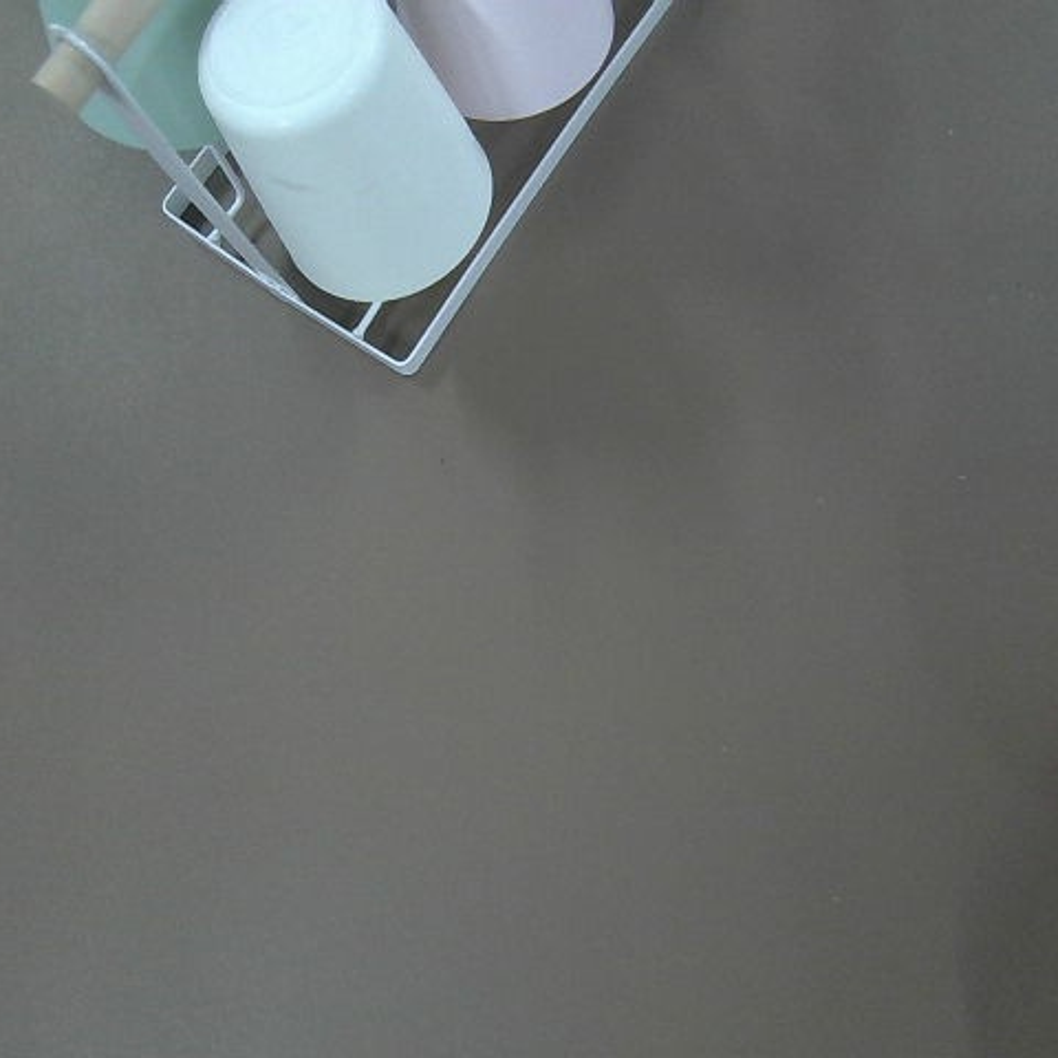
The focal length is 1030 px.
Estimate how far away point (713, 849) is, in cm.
39.3
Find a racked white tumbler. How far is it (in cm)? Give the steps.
Pixel: (364, 166)
Edges: (254, 188), (435, 77)
Size in the image = √((435 - 254)² + (188 - 77)²) = 212 px
Physical size ≈ 6.3 cm
Depth = focal length × physical size / size in the image = 1030 × 6.3 / 212 = 30.6 cm
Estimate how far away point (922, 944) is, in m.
0.381
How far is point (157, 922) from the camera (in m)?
0.409
